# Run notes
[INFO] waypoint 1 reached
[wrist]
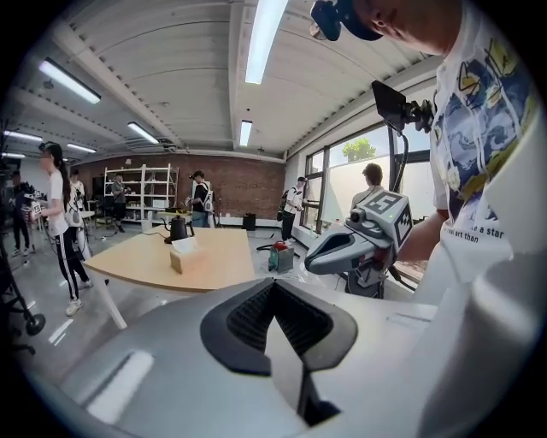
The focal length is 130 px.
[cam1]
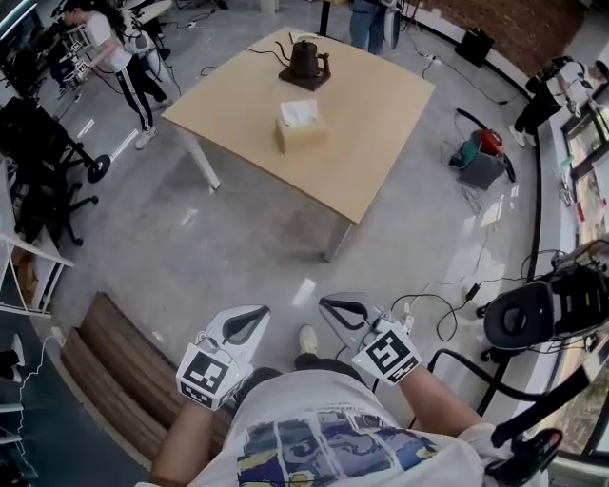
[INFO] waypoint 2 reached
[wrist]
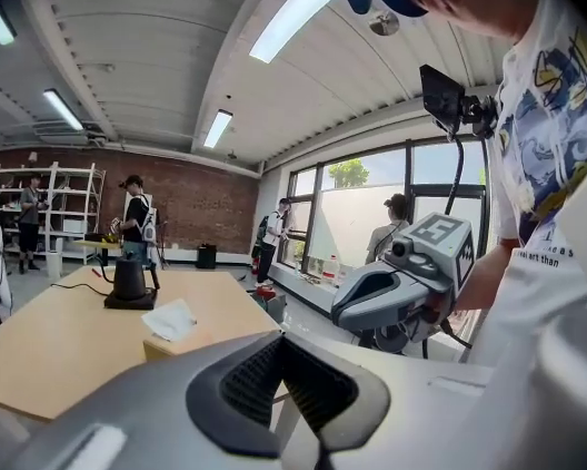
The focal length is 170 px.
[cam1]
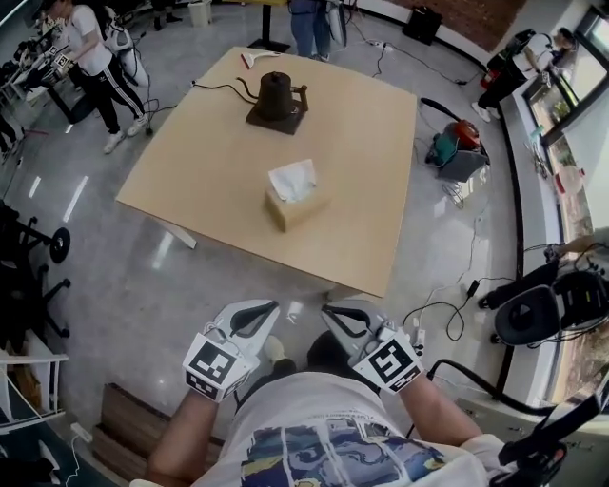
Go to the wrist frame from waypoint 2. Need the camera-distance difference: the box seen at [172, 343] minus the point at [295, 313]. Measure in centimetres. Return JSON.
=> {"value_cm": -202}
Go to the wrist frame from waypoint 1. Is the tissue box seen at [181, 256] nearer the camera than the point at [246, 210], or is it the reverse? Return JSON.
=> {"value": "tissue box seen at [181, 256]"}
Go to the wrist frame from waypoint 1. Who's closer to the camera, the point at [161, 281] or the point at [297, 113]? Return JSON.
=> {"value": "point at [161, 281]"}
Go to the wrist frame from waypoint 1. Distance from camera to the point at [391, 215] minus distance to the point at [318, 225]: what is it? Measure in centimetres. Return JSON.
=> {"value_cm": -297}
